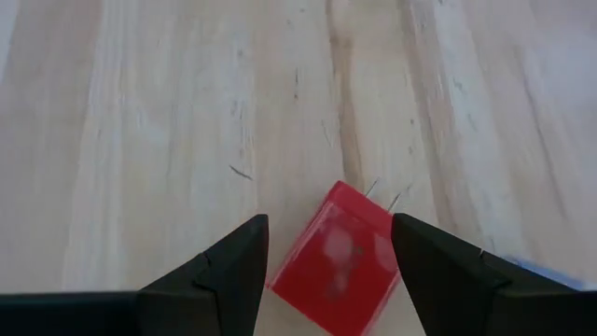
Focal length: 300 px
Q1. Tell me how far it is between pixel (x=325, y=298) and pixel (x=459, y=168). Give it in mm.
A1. 105 mm.

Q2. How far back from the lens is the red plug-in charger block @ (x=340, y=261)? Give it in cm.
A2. 12.4 cm.

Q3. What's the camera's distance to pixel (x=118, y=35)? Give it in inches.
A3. 7.0 in.

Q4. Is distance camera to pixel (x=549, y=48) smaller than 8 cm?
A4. No.

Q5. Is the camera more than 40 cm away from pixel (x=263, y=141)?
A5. No.

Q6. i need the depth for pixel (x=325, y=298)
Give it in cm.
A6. 12.1 cm.

